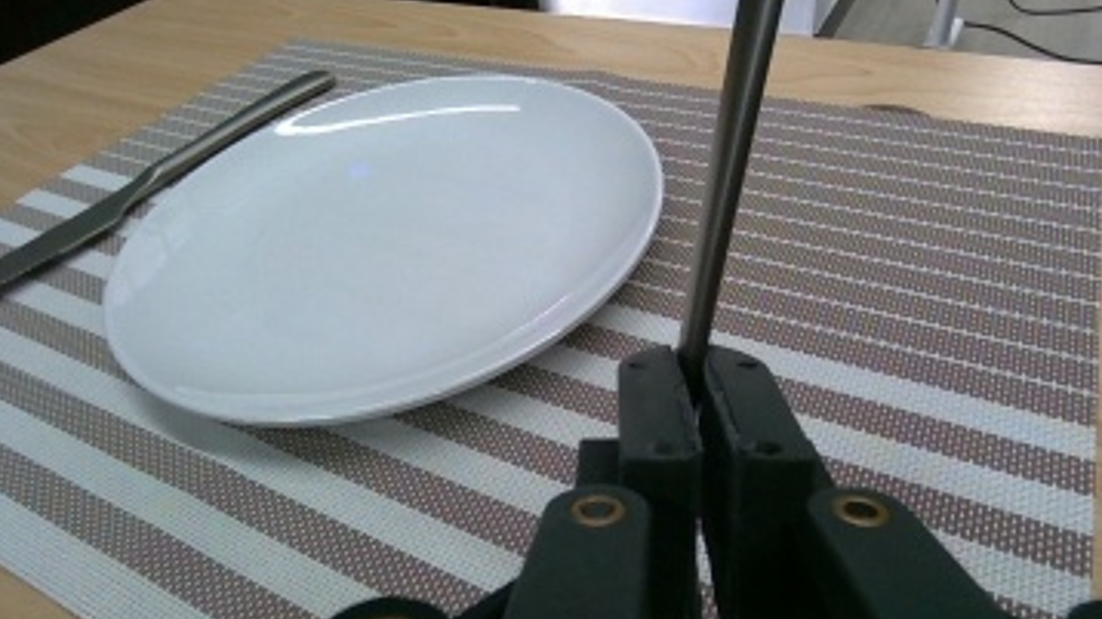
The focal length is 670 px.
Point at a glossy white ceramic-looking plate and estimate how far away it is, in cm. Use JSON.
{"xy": [389, 247], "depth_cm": 25.4}
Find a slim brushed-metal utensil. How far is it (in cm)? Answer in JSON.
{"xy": [100, 220], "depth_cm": 28.8}
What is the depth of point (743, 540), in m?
0.077
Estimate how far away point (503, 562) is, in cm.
16.8
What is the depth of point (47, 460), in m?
0.206
